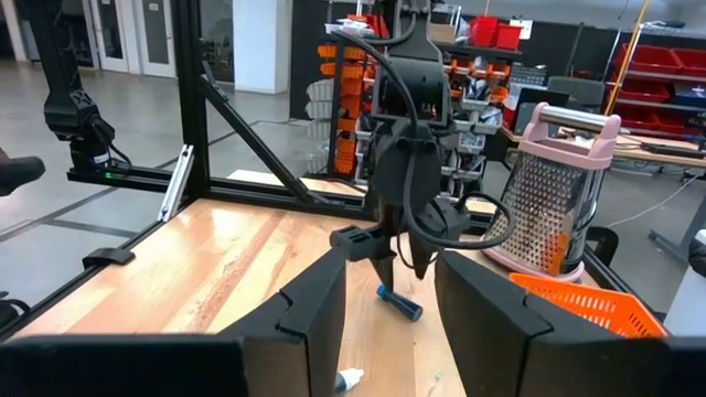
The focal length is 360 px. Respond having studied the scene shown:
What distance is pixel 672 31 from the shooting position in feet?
11.58

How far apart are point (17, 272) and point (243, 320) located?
8.010 feet

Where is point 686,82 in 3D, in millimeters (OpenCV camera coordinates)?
(3212, -1149, 3432)

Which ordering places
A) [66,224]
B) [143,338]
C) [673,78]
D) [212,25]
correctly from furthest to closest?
1. [212,25]
2. [673,78]
3. [66,224]
4. [143,338]

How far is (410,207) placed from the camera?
0.33 meters

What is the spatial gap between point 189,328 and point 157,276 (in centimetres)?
12.2

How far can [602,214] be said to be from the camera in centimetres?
306.5

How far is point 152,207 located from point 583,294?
9.137ft

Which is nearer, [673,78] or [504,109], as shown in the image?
[504,109]

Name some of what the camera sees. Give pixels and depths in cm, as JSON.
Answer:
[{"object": "tube", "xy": [399, 302], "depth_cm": 47.0}]

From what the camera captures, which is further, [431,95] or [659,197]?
[659,197]

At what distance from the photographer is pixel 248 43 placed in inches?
195.69

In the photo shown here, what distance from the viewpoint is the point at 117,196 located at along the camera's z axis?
107.53 inches

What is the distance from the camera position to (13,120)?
3.89 metres

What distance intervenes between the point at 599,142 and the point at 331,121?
7.880ft

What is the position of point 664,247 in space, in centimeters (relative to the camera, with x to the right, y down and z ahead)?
(221.7, 33.4, 253.3)

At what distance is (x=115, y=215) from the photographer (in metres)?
2.45

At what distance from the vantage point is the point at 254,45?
4974mm
